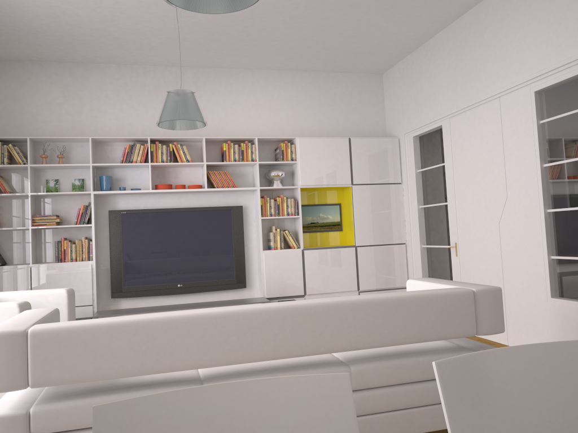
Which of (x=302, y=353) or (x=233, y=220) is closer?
(x=302, y=353)

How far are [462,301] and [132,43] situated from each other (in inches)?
187

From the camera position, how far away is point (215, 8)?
2.33 m

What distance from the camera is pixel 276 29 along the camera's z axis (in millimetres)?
5577

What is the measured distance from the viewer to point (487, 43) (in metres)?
5.09

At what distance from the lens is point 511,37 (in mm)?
4753

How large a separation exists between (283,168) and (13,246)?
3.44 m

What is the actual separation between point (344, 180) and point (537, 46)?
289cm

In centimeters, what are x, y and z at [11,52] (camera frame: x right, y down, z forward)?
(-324, -180, 585)

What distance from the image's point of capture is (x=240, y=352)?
7.90ft

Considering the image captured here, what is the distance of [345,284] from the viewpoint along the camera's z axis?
660cm

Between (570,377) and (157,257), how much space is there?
5.59 meters

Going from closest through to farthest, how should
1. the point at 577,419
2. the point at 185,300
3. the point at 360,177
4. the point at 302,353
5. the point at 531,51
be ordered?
the point at 577,419
the point at 302,353
the point at 531,51
the point at 185,300
the point at 360,177

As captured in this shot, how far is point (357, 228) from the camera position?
670cm

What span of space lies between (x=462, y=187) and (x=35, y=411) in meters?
4.70

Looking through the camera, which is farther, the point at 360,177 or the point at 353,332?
the point at 360,177

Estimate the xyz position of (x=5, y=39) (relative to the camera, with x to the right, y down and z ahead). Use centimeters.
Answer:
(-311, -183, 549)

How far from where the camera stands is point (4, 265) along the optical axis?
583cm

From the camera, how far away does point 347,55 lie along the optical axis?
653 centimetres

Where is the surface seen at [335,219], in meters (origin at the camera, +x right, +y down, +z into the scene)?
(0.65, 0.19, 6.94)

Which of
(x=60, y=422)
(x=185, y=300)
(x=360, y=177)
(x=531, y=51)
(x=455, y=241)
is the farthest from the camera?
(x=360, y=177)

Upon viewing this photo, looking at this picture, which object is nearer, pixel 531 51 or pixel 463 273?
pixel 531 51

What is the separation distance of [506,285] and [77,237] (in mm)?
4866
